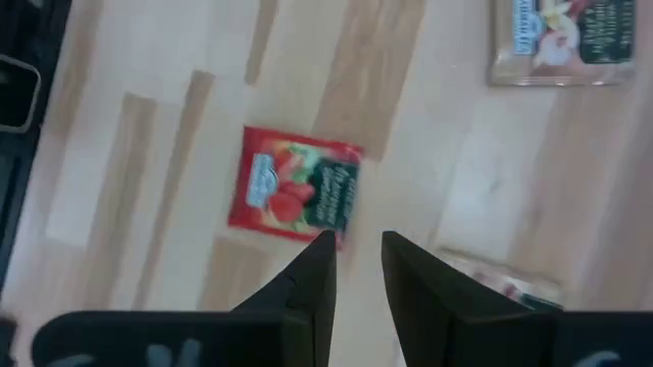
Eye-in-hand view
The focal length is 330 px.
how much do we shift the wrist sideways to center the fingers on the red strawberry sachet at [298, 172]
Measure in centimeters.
Left: 2.9 cm
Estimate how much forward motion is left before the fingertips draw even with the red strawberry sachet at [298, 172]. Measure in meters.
Roughly 0.101 m
